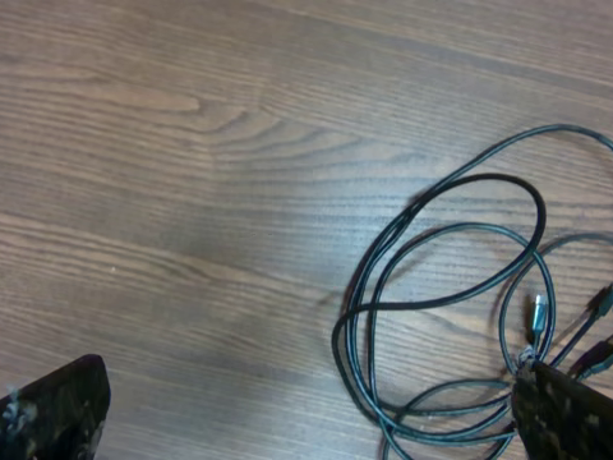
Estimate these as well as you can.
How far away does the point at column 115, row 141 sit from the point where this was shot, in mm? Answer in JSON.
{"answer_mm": 328}
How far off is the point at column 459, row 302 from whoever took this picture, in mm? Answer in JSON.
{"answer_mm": 330}
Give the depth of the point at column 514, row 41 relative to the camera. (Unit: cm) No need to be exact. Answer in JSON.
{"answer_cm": 34}
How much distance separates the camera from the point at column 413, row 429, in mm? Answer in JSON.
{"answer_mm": 315}
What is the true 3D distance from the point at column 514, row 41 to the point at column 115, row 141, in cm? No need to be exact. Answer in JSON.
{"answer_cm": 34}
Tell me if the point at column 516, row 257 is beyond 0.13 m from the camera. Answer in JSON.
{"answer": true}
